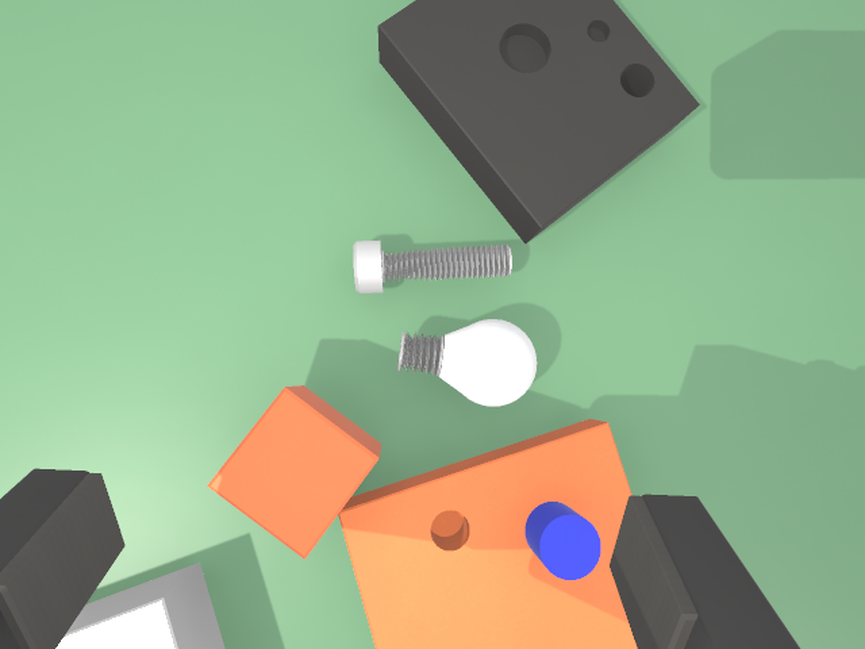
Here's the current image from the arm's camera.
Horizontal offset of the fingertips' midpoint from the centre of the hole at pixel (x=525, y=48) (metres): 0.131
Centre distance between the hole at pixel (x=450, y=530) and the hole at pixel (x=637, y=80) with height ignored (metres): 0.143
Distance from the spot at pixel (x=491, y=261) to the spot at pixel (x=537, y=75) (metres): 0.057
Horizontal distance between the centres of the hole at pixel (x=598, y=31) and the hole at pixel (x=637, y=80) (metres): 0.019
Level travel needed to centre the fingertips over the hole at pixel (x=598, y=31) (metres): 0.146
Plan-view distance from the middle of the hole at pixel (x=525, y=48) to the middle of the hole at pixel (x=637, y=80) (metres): 0.035
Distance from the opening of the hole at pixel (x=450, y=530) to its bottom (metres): 0.013
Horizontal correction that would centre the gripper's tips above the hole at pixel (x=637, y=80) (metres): 0.139
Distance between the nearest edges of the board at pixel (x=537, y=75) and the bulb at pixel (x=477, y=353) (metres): 0.028
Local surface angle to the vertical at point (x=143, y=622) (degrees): 90
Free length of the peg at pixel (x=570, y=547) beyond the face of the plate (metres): 0.014
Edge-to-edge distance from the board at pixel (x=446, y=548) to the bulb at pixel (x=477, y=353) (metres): 0.014
